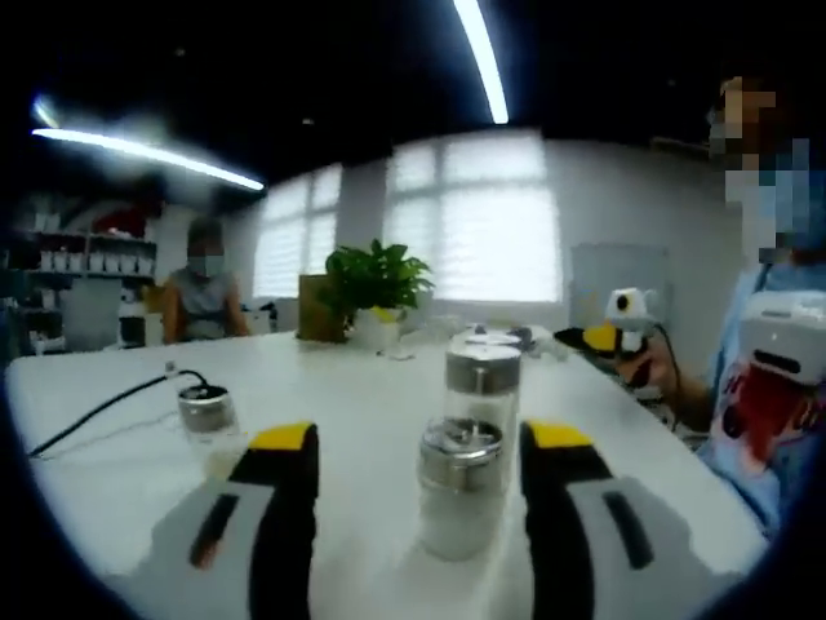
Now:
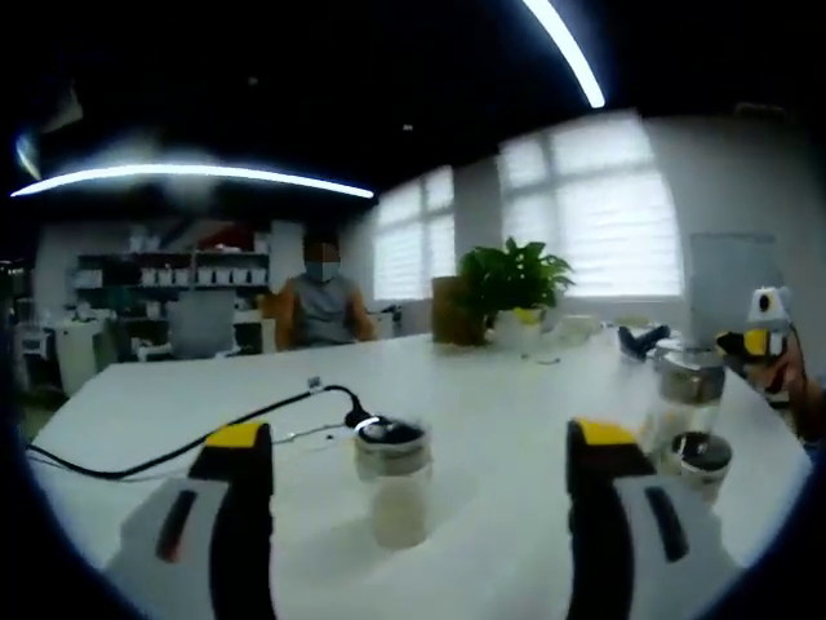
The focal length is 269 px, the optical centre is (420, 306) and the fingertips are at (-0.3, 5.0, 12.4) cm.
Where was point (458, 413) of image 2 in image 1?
[310, 406]
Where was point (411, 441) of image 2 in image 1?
[216, 399]
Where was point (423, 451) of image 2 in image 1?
[226, 409]
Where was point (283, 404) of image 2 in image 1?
[145, 384]
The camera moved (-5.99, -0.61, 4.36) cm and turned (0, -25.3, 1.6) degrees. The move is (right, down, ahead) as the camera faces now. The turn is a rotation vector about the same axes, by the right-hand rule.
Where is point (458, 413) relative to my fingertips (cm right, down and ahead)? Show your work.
Same point in image 1: (310, 406)
Lens distortion: too large to triangulate
Estimated depth ≈ 36.4 cm
Right of the camera ≈ 5.5 cm
Down from the camera ≈ 15.5 cm
Offset = (right, down, depth) - fingertips = (5.5, 15.5, 36.4) - (-0.3, 5.0, 12.4) = (5.8, 10.5, 24.0) cm
Would the fingertips close on that exact spot? no
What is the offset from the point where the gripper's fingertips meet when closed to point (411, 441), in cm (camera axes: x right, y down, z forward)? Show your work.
Same point in image 1: (216, 399)
Lens distortion: too large to triangulate
Estimated depth ≈ 13.1 cm
Right of the camera ≈ -0.5 cm
Down from the camera ≈ 7.2 cm
Offset = (right, down, depth) - fingertips = (-0.5, 7.2, 13.1) - (-0.3, 5.0, 12.4) = (-0.2, 2.2, 0.7) cm
Would the fingertips close on that exact spot? no
